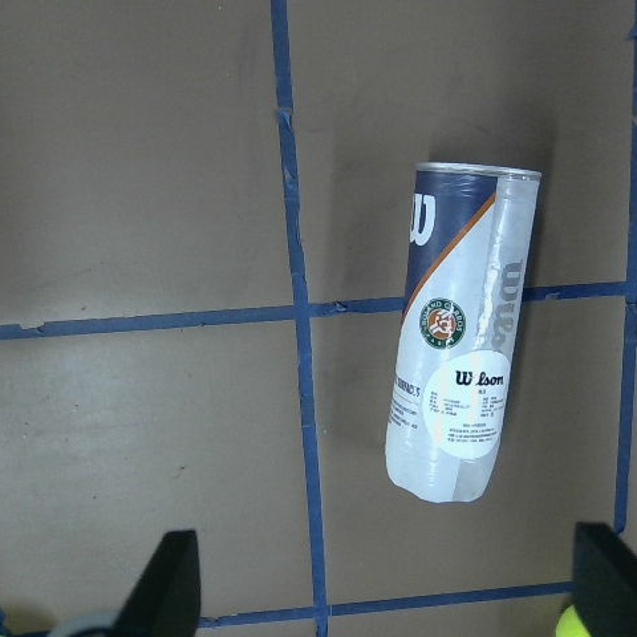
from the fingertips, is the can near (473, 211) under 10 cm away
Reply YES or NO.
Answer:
NO
